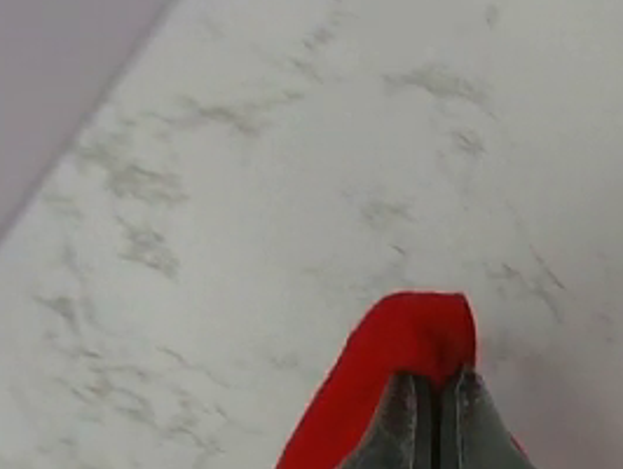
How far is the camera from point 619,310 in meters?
0.451

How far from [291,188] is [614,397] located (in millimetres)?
235

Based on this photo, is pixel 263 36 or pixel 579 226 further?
pixel 263 36

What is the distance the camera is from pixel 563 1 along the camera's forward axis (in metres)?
0.495

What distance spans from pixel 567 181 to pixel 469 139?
6.4 centimetres

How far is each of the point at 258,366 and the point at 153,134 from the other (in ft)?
0.594

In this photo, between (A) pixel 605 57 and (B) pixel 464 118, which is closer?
(A) pixel 605 57

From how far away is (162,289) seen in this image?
615 mm

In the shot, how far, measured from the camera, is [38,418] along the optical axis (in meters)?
0.657

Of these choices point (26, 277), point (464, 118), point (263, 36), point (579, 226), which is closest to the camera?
point (579, 226)

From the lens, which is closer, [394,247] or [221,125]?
[394,247]

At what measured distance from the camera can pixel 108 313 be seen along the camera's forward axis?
637mm

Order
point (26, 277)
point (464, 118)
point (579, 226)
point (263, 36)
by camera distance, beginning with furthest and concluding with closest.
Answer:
point (26, 277), point (263, 36), point (464, 118), point (579, 226)

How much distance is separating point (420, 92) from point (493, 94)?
0.150 feet

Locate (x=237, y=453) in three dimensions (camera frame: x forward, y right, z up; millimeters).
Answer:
(564, -43, -133)

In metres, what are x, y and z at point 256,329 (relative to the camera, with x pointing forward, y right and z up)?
(0.571, -0.032, -0.058)

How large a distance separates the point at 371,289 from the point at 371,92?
119 mm

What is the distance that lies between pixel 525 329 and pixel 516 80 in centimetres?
13.8

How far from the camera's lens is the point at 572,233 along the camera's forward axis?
0.471 m

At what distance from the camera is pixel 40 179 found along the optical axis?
27.11 inches

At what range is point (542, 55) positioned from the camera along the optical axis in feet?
1.630

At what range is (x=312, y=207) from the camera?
562 mm

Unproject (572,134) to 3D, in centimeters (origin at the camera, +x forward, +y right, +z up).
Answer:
(47.9, 14.0, 5.4)
